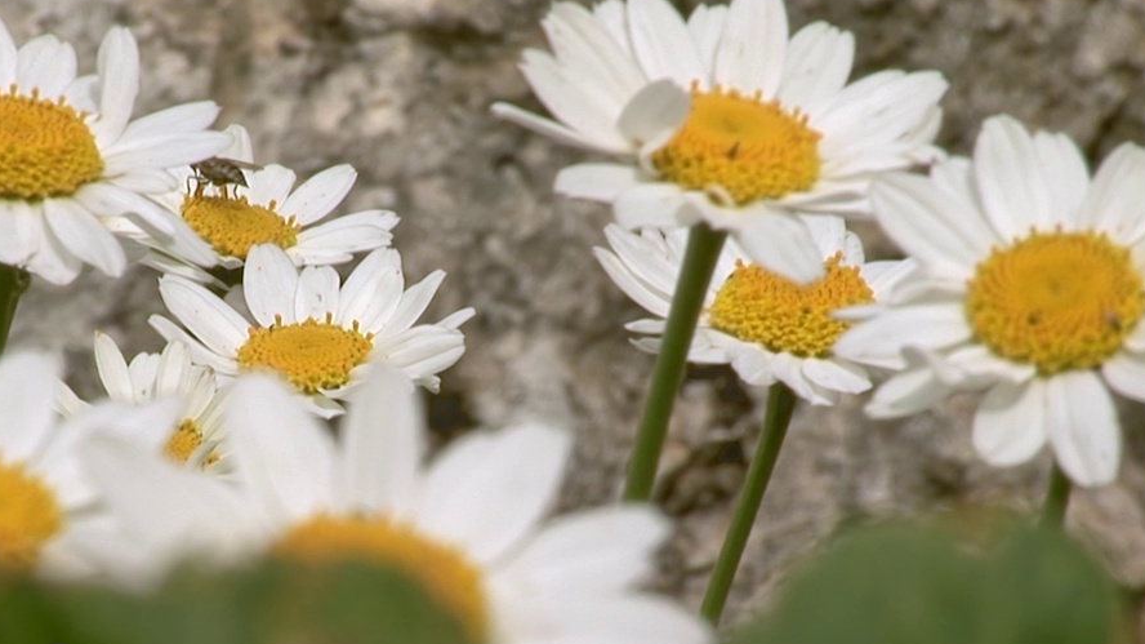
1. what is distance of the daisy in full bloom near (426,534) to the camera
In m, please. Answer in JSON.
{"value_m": 0.183}
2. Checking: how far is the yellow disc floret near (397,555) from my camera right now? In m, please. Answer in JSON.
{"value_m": 0.177}
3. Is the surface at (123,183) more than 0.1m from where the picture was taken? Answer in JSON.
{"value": true}
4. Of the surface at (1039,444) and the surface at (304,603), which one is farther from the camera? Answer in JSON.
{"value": "surface at (1039,444)"}
